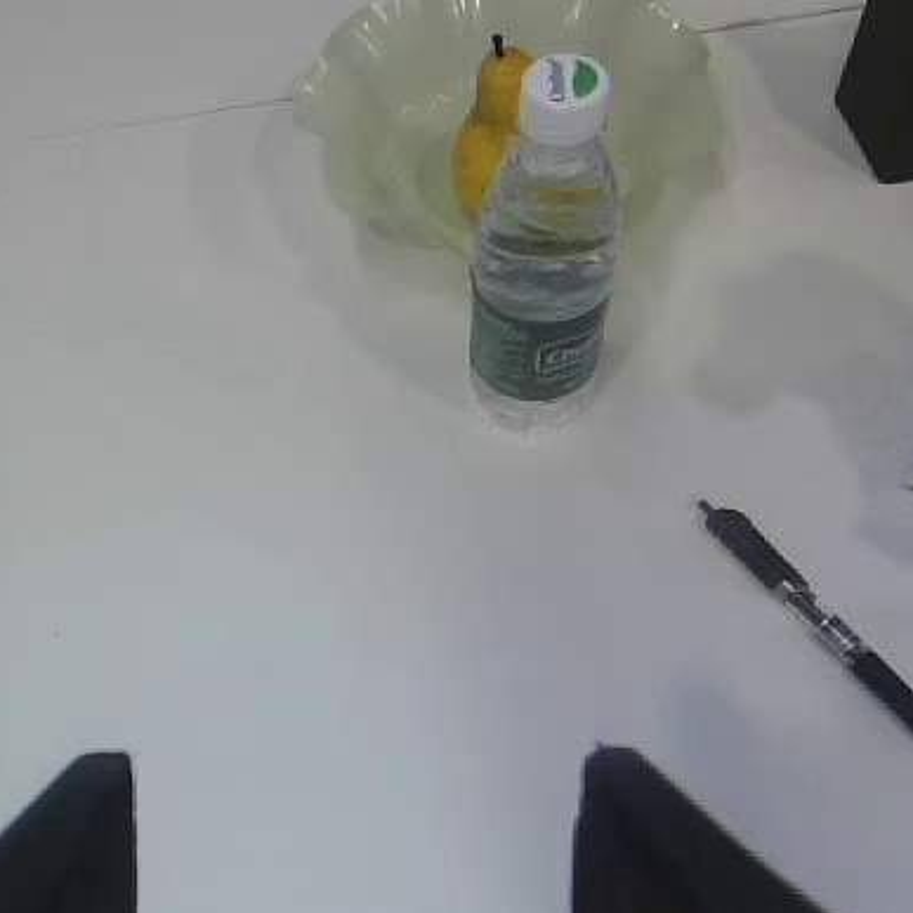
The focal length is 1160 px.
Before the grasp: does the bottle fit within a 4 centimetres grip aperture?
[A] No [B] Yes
[A]
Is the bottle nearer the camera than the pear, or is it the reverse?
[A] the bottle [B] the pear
[A]
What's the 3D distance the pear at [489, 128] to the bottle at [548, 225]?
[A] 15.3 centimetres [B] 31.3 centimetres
[A]
